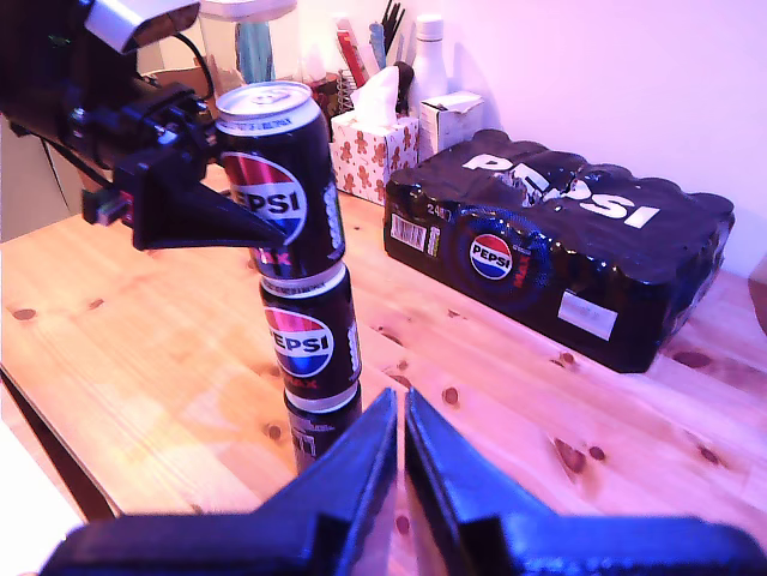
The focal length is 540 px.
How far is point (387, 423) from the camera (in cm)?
10.9
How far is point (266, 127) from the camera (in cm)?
29.2
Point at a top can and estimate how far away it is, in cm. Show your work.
Position in the image: (265, 108)
Edge pixels: (219, 112), (315, 104)
Apparent size = sqrt((315 - 219)**2 + (112 - 104)**2) = 96 px
Real size ~ 5.3 cm
Depth = focal length * real size / apparent size = 540 * 5.3 / 96 = 29.8 cm
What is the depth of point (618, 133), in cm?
76.3
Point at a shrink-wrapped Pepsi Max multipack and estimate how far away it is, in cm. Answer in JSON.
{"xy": [595, 255], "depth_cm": 57.7}
